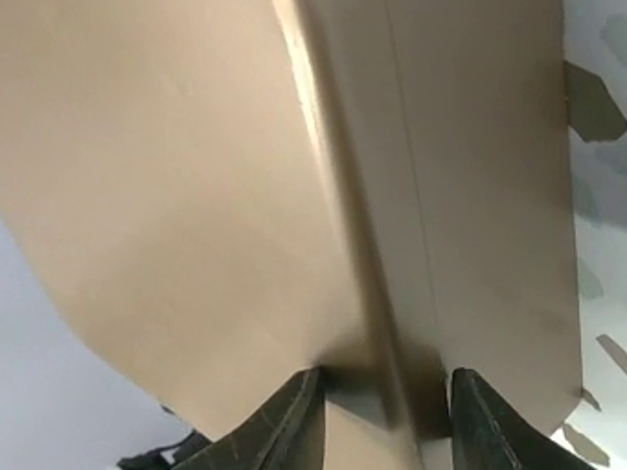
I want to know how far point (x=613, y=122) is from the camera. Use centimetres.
It's about 13.3 centimetres away.
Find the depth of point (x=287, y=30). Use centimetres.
It's roughly 9.6 centimetres from the lens.
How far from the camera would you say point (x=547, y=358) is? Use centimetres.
Roughly 17.2 centimetres from the viewpoint.
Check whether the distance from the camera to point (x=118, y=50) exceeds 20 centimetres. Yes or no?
no
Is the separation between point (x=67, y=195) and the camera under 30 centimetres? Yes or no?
yes
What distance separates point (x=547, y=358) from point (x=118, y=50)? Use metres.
Best guess: 0.117 metres.
